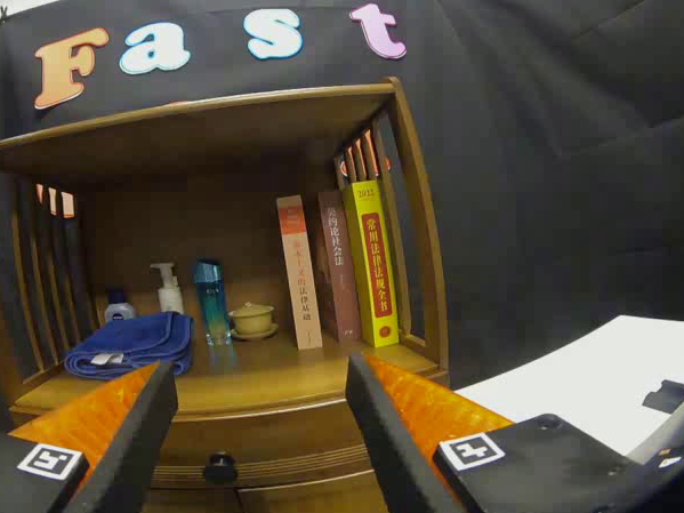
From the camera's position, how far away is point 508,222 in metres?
1.313

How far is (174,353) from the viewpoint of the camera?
0.478m

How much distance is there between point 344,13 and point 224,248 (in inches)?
53.02

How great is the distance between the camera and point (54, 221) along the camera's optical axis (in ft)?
1.703

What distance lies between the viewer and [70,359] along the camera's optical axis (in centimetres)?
43.0

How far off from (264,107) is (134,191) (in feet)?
1.381

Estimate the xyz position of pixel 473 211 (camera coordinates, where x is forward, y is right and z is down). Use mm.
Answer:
(1278, 477, -167)

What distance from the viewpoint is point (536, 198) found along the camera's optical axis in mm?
1249

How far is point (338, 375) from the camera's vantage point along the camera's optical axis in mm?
464

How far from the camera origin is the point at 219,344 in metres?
0.658

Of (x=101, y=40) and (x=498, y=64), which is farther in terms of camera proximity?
(x=498, y=64)

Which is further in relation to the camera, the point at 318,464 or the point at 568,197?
the point at 568,197

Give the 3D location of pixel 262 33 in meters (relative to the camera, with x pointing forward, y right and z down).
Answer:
(1.183, -0.262, -0.984)

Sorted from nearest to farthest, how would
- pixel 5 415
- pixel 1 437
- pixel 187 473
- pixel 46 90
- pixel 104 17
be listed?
pixel 1 437, pixel 187 473, pixel 5 415, pixel 46 90, pixel 104 17

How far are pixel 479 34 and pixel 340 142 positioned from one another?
127.7 centimetres

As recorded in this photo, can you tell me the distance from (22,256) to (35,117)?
935 mm

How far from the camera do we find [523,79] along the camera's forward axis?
1.167 metres
